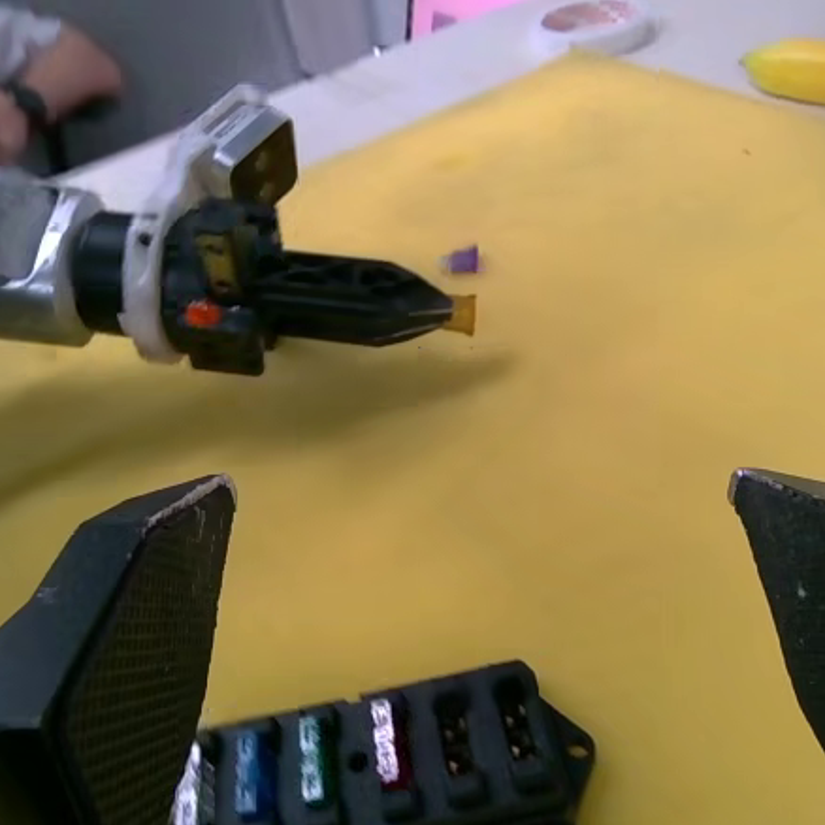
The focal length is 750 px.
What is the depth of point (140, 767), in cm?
6.9
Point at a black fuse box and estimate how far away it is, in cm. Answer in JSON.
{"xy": [445, 784], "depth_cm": 17.7}
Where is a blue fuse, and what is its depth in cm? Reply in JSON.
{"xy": [253, 752], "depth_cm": 18.5}
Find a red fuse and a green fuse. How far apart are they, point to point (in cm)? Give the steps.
Red fuse: at (390, 739), depth: about 18.5 cm
Green fuse: at (311, 729), depth: about 18.8 cm
Difference across the image: about 2.0 cm
Depth difference = 18.8 - 18.5 = 0.3 cm
Straight-line distance = sqrt(difference across the image^2 + depth difference^2) = sqrt(2.0^2 + 0.3^2) = 2.0 cm
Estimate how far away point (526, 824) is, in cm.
17.6
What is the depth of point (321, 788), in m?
0.178
